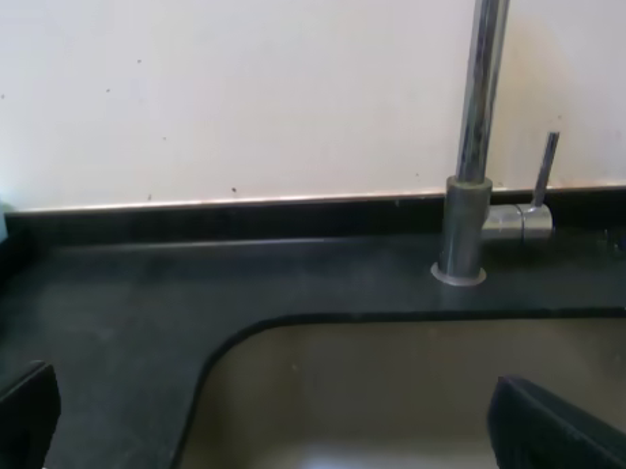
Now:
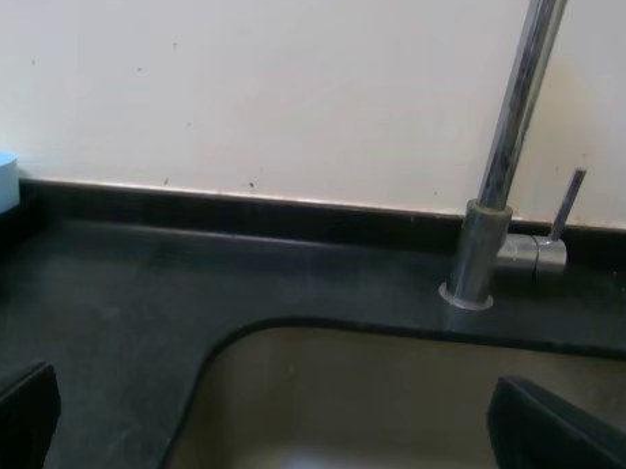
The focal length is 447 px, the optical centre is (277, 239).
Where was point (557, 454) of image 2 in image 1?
on the gripper
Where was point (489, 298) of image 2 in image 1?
[481, 272]
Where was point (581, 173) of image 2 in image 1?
[555, 135]
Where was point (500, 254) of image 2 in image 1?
[485, 227]
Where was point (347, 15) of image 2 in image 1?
[304, 10]
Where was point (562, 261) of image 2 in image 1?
[548, 226]
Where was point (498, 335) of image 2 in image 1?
[494, 307]
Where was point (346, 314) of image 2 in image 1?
[340, 306]
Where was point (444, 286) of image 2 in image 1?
[435, 265]
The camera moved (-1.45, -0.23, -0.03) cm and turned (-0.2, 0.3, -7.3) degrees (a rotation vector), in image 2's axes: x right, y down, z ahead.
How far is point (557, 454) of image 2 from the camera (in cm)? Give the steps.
In image 1: it moves with the camera, so can't triangulate
Depth ≈ 7.4 cm
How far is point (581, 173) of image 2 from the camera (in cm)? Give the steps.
In image 1: (555, 135)
Lens distortion: small
Corrected for the turn = (555, 135) rotated by (0.2, -0.3, 7.3) degrees = (563, 170)
Parallax in x = 563 - 581 = -18 px
Pixels from centre = 563 - 277 = 286 px
Depth = (focal length * move right - pixels from centre * move ahead) / parallax = (447 * (-1.45) - 286 * (-0.03)) / (-18) = (-648.15 - (-8.58)) / (-18) = -639.57 / (-18) = 35.5 cm
